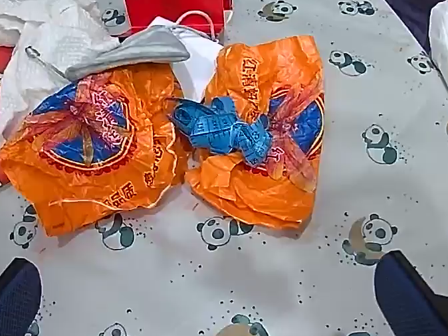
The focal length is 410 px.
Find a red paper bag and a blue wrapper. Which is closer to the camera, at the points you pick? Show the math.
Red paper bag: at (175, 2), depth ≈ 35.2 cm
Blue wrapper: at (222, 128), depth ≈ 25.3 cm
Compare the depths: 25.3 < 35.2
Closer to the camera: blue wrapper
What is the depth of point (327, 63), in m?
0.317
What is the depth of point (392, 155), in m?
0.262
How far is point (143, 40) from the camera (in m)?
0.289
